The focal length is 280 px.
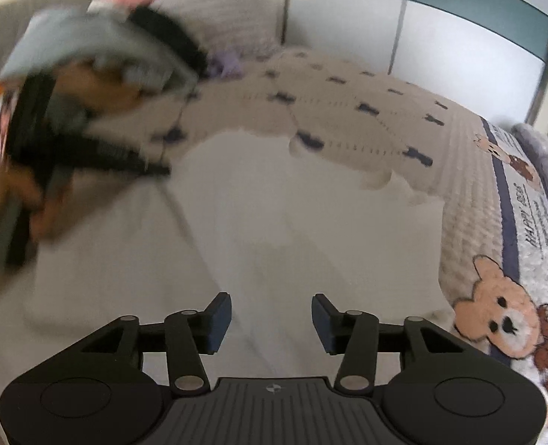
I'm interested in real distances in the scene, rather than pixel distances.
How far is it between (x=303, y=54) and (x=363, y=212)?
1.703 feet

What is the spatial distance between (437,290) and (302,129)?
0.228 metres

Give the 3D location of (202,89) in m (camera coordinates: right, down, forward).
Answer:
(-0.098, -0.183, 0.344)

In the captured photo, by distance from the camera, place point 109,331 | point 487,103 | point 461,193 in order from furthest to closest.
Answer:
point 487,103
point 461,193
point 109,331

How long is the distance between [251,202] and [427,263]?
15.3cm

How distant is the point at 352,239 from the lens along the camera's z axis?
0.209m

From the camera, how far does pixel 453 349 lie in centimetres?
6.5

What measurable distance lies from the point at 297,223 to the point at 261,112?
0.180m

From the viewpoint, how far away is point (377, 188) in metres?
0.258

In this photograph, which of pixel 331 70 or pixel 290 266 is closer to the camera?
pixel 290 266

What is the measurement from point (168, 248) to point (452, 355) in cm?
16.9

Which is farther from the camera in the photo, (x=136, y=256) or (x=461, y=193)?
(x=461, y=193)

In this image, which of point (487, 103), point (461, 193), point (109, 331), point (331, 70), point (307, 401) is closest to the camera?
point (307, 401)

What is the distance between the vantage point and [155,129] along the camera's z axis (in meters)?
0.264

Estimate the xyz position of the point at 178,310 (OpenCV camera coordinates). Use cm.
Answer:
(-5.6, 5.1, 15.2)

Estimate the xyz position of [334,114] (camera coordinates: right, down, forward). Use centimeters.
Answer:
(8.6, -15.2, 36.9)

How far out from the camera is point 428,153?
1.209ft

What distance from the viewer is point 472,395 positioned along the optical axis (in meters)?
0.042

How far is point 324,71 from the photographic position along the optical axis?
0.508 metres

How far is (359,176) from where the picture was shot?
0.886 feet

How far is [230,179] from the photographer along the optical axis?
0.750 ft

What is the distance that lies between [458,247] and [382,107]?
0.308 meters

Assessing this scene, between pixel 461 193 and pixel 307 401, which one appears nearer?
pixel 307 401
